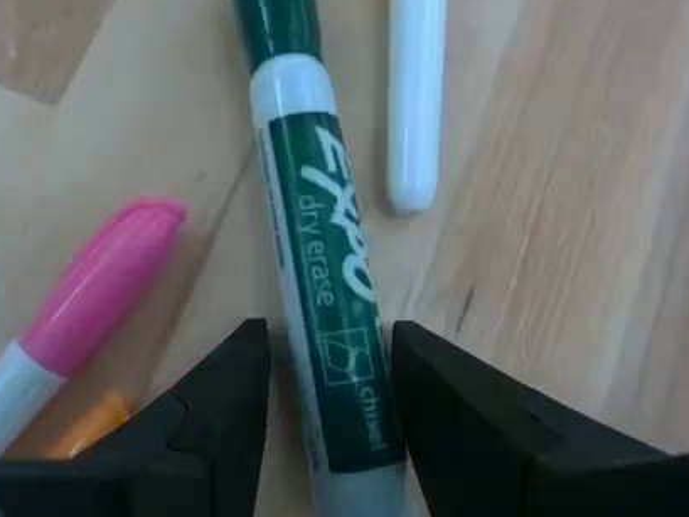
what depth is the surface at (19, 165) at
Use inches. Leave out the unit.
4.1
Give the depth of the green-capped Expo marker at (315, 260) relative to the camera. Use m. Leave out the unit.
0.092
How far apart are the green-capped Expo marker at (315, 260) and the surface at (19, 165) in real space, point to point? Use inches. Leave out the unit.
2.6
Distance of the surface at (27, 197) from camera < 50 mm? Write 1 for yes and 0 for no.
0
